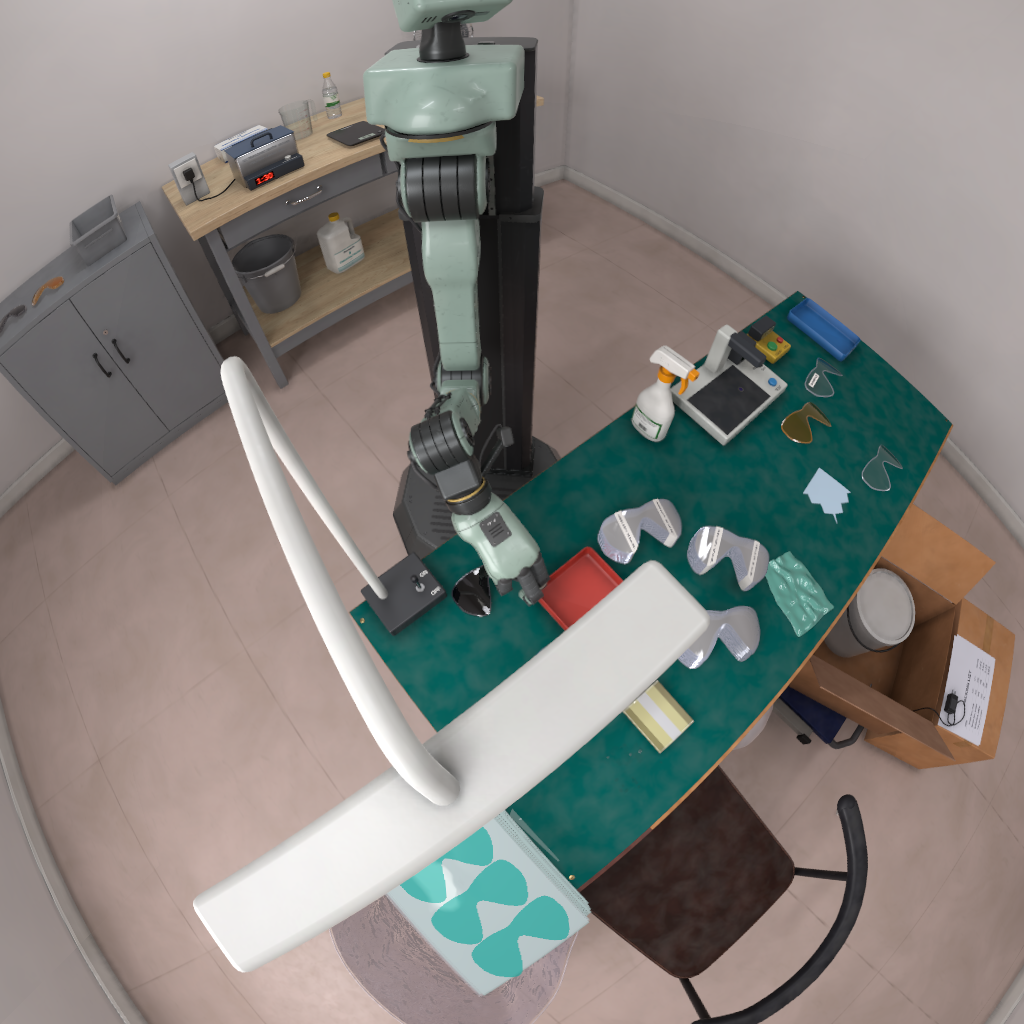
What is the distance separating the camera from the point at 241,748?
1.43 meters

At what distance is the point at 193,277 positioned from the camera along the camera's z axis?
1.93m

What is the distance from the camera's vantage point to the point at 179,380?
1807mm

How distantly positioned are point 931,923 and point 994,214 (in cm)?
266.2

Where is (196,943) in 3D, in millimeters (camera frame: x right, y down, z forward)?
(-1050, 1437, 1084)

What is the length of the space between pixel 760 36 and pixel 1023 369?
5.899ft

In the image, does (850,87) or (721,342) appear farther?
(850,87)

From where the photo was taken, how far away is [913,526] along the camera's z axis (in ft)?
3.88

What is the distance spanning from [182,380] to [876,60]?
10.146 ft

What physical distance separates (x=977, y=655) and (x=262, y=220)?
2.77 metres

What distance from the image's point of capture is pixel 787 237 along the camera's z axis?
205.0 centimetres

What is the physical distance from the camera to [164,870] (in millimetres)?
1198

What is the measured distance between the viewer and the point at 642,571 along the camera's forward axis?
0.30 meters

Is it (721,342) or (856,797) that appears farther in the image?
(856,797)

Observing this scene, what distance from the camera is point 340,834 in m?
0.23

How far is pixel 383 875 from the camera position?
0.724 ft

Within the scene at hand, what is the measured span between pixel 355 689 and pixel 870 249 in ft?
8.39

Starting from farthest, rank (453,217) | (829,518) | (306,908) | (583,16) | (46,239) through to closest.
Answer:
(583,16) → (46,239) → (829,518) → (453,217) → (306,908)

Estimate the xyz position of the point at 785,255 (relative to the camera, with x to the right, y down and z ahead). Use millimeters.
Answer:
(1355, -1271, 2127)

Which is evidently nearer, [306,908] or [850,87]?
[306,908]

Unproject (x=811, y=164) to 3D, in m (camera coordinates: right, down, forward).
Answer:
(1.326, -1.538, 1.684)

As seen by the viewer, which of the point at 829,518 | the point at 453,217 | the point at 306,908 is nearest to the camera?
the point at 306,908

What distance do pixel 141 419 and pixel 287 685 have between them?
1.28m
